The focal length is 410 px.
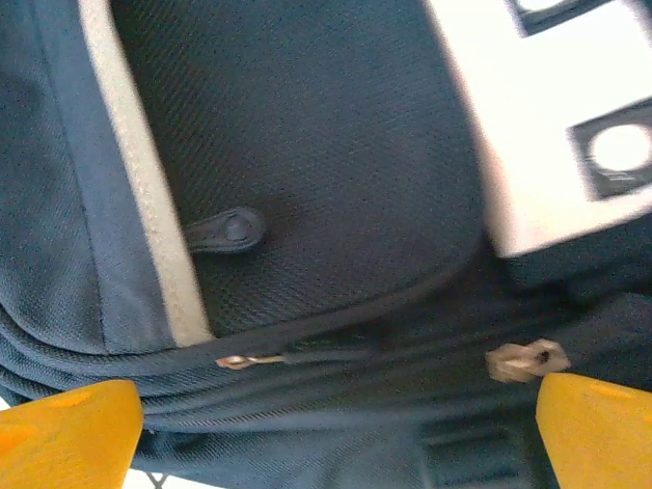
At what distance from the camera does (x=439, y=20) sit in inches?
5.69

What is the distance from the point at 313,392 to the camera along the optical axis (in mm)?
133

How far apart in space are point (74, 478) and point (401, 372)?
0.091m

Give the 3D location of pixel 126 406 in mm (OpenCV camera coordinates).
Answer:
(-43, 35, 88)

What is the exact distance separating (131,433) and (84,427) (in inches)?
0.71

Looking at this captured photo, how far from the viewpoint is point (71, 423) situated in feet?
0.234

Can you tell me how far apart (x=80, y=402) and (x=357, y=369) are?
80 mm

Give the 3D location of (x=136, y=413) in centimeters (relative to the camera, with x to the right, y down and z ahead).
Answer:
(-4.4, 3.9, 9.4)

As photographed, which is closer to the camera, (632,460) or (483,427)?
(632,460)

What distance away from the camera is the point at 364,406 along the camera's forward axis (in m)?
0.130

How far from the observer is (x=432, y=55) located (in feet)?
0.468

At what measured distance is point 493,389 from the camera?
125 millimetres

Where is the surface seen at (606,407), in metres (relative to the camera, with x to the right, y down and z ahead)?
(0.050, 0.029, 0.072)

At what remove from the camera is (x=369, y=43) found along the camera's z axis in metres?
0.150

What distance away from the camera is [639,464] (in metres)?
0.063

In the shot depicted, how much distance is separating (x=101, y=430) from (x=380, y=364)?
0.081 meters

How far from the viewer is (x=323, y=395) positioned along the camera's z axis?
0.133 meters

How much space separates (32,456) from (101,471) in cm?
2.0
